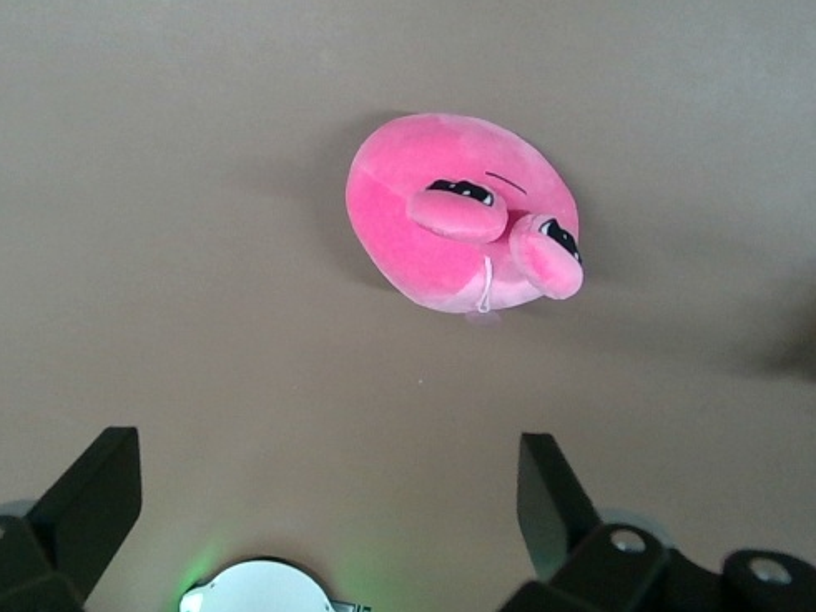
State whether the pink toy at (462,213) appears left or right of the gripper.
Hmm, right.

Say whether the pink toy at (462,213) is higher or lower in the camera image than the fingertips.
The pink toy at (462,213) is higher in the camera image.

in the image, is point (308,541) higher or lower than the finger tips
Point (308,541) is lower in the image.

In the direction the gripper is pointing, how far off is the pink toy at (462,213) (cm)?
Still 24.7 cm.

